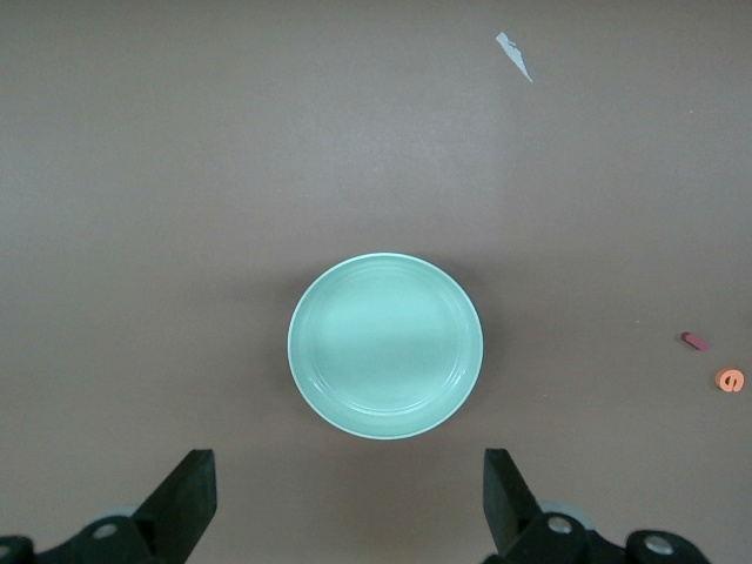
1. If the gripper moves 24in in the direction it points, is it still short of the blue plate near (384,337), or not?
no
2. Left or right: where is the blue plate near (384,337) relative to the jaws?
right
